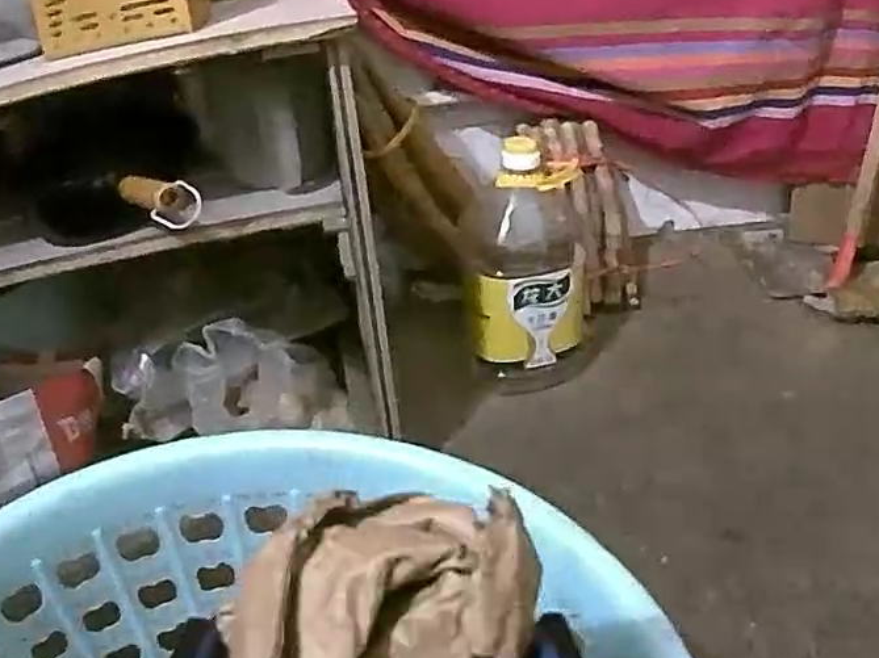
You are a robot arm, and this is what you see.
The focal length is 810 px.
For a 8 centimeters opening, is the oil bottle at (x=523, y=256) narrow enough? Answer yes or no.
no

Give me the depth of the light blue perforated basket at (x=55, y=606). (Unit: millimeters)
263 millimeters

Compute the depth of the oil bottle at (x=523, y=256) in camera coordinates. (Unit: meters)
1.002 meters

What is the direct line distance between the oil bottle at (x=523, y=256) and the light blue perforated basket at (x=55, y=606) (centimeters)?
84.5 centimeters

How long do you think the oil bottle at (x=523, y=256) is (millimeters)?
335 millimeters

